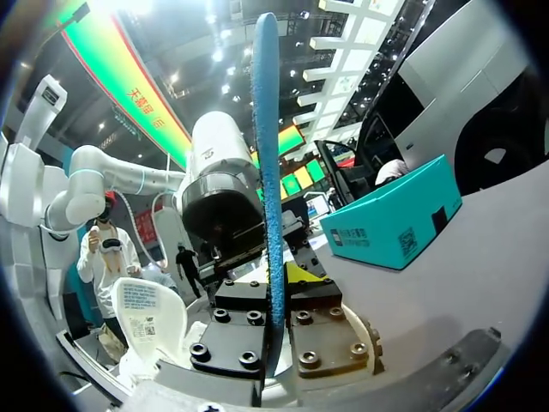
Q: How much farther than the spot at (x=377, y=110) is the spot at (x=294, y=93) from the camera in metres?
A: Approximately 4.17 meters.
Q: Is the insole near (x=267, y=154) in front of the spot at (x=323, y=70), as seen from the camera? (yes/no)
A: Yes
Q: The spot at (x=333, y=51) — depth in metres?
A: It's about 4.64 meters away.
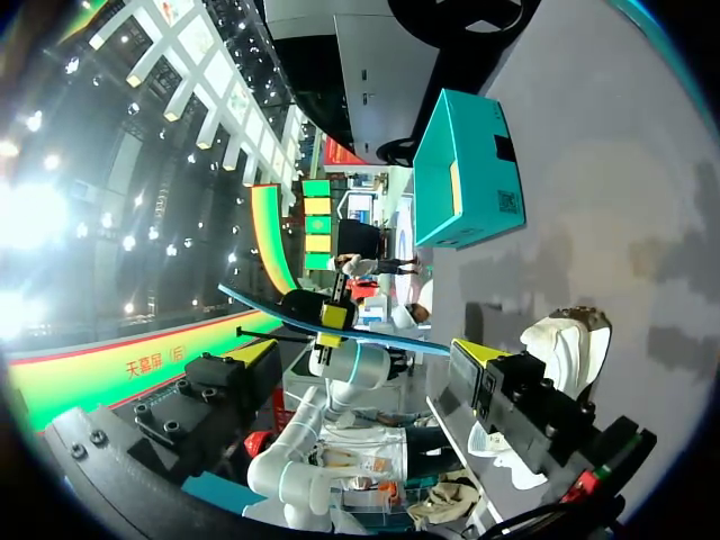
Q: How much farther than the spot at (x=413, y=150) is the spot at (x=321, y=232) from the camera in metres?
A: Approximately 4.08 meters.
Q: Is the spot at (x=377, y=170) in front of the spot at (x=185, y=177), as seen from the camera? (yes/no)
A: No
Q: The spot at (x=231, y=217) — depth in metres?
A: It's about 6.25 meters away.
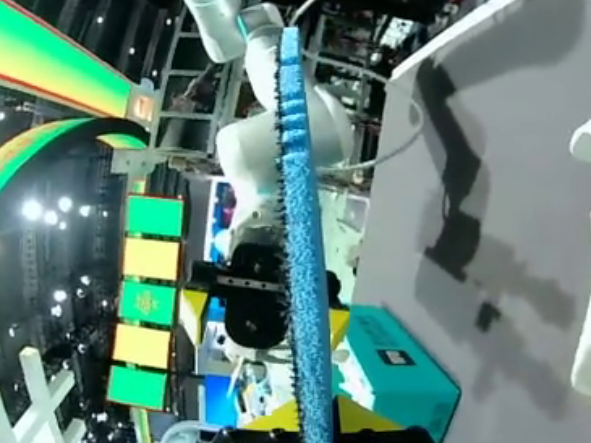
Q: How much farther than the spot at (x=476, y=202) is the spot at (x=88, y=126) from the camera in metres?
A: Approximately 4.26 meters.
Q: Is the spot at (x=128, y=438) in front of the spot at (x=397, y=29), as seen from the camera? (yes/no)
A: No
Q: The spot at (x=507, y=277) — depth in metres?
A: It's about 0.37 meters away.
